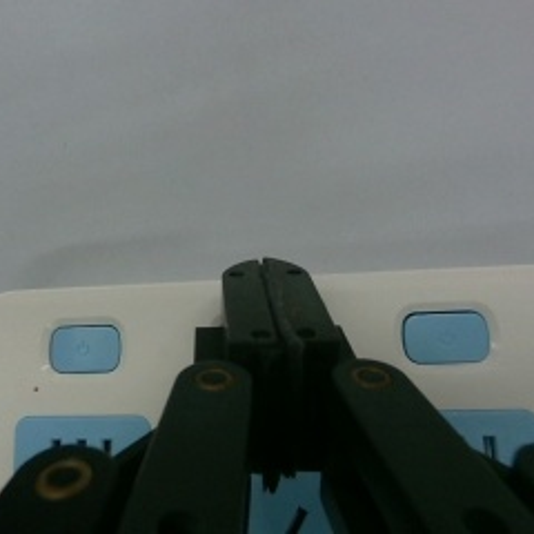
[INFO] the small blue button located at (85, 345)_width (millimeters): 11
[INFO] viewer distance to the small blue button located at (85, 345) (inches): 5
